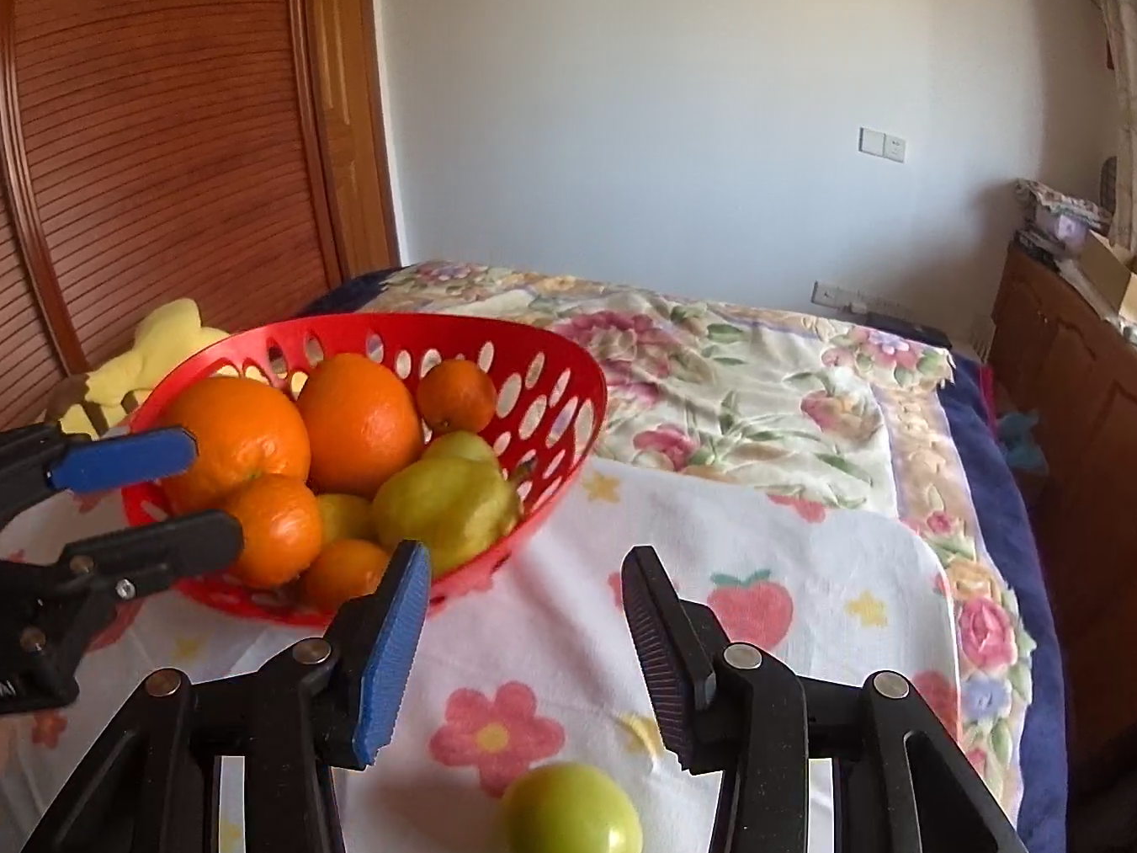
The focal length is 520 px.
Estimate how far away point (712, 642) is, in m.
0.083
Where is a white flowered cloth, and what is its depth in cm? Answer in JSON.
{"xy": [792, 604], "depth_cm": 23.4}
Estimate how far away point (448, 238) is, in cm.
219.4
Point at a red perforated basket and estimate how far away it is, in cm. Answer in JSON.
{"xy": [539, 385], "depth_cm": 28.5}
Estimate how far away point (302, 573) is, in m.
0.186
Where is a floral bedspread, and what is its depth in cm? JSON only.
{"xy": [750, 385], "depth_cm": 88.3}
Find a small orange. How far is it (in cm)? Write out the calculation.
Position in the image: (457, 393)
Edge pixels: (415, 398), (497, 393)
Span in the image = sqrt((497 - 415)^2 + (398 - 393)^2) = 82 px
Real span: about 4.6 cm
Distance from the camera = focal length * real span / span in the image = 520 * 4.6 / 82 = 29.2 cm
